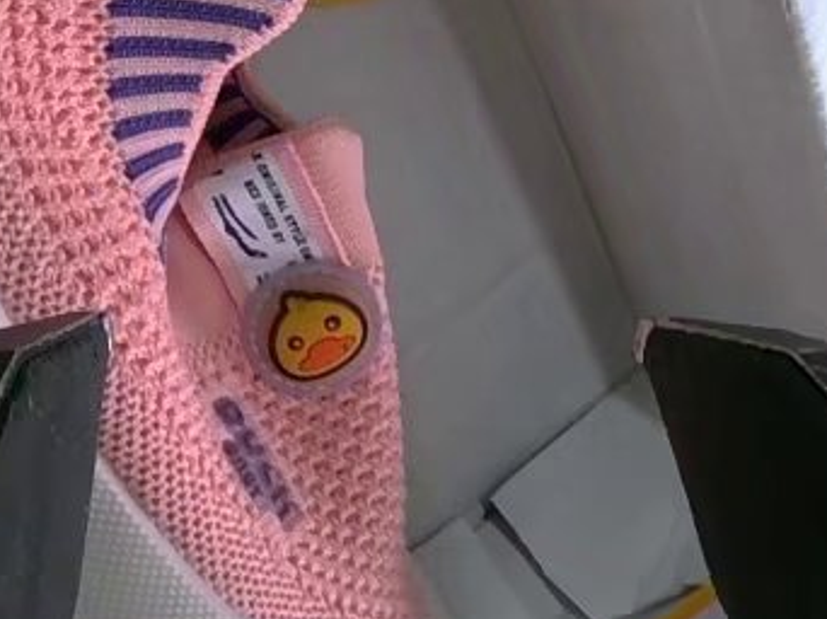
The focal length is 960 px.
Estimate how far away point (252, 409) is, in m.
0.147
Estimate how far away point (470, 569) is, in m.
0.221
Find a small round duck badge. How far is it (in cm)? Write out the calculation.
Position in the image: (313, 317)
Edge pixels: (250, 326), (380, 326)
Size in the image = 380 - 250 = 130 px
True size ≈ 2.1 cm
Distance from the camera = focal length · true size / size in the image = 960 · 2.1 / 130 = 15.5 cm
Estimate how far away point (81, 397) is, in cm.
9.6
